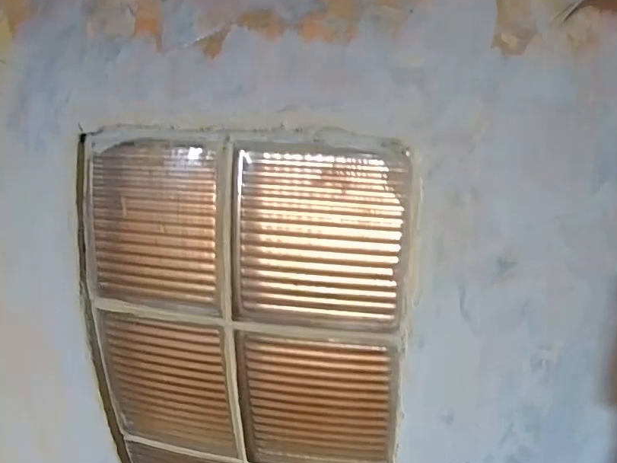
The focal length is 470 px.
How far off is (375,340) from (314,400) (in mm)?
104

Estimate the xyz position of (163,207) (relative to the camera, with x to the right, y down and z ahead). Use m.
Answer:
(-0.156, -0.026, 0.479)

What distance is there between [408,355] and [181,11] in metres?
0.410

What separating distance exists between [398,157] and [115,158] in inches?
11.98

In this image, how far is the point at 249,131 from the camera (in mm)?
435

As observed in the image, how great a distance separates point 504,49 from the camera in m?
0.369

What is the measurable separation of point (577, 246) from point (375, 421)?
28.9cm

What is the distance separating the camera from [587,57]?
35.5 cm

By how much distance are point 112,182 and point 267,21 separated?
0.235 metres

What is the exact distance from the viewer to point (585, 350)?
404 millimetres

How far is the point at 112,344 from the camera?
539 millimetres

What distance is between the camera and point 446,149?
0.394m

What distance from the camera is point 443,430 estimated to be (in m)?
0.452

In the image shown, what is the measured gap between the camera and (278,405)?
1.688 ft

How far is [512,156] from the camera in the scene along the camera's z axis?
38.5 centimetres

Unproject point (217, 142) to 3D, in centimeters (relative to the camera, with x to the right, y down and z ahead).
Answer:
(-9.3, -8.5, 45.2)

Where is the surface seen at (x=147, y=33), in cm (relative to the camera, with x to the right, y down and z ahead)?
(-17.7, -19.3, 42.8)
